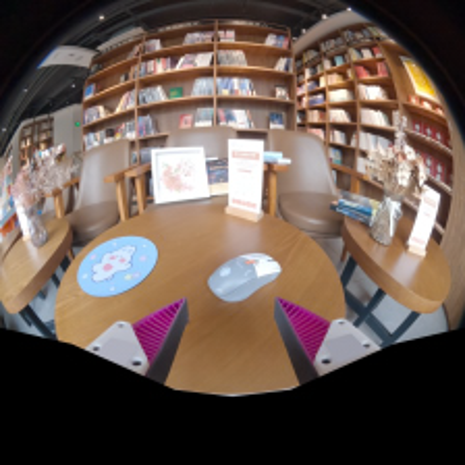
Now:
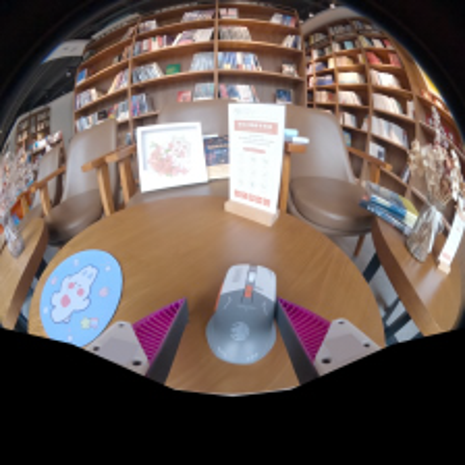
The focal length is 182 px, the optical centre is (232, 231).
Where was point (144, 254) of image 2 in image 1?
[171, 237]
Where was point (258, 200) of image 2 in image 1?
[248, 204]
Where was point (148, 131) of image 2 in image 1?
[160, 153]
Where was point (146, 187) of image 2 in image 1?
[159, 200]
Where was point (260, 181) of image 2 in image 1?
[249, 191]
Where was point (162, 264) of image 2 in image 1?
[186, 242]
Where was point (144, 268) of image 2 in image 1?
[173, 244]
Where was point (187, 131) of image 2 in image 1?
[193, 154]
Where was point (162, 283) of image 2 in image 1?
[187, 251]
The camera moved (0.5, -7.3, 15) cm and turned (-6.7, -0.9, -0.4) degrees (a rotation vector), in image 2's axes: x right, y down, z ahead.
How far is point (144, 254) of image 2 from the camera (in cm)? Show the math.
Same point in image 1: (171, 237)
Lens distortion: too large to triangulate
Estimated depth: about 27.1 cm
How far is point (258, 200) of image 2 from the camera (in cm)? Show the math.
Same point in image 1: (248, 204)
Lens distortion: small
Corrected for the turn = (248, 204) rotated by (6.7, 0.9, 0.4) degrees = (252, 182)
Shift in y = 182 - 200 = -18 px
Pixels from centre = 182 - 231 = -49 px
Depth = (focal length * move down - pixels from centre * move ahead) / shift = (182 * (-7.3) - (-49) * 15) / (-18) = (-1328.6 - (-735)) / (-18) = -593.6 / (-18) = 33.0 cm
